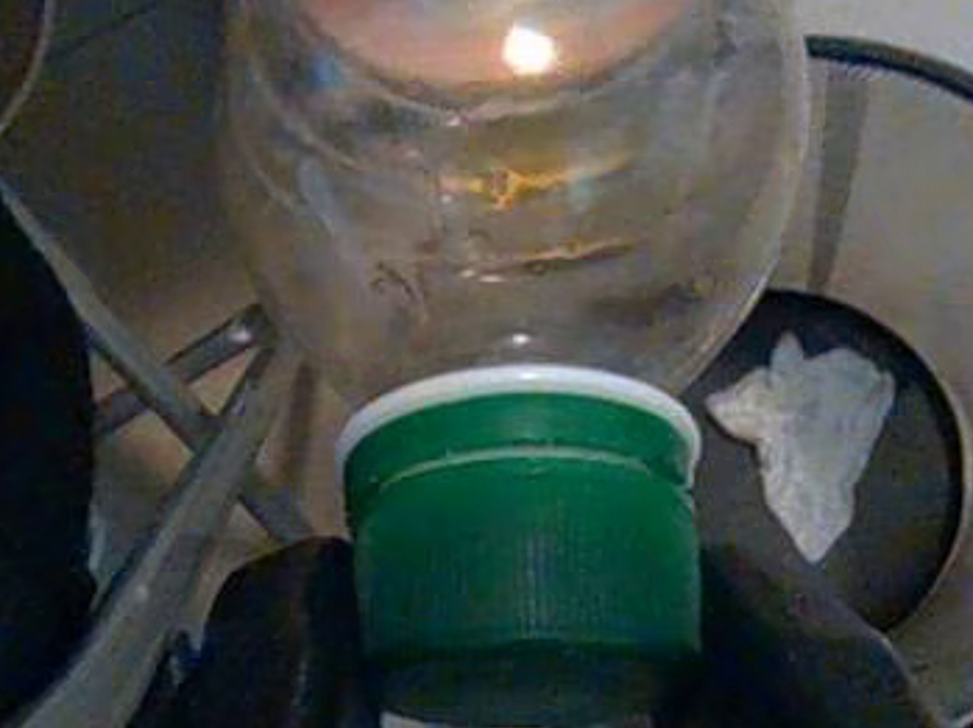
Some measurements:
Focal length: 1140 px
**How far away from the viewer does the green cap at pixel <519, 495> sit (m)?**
0.082

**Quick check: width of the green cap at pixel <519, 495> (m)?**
0.026

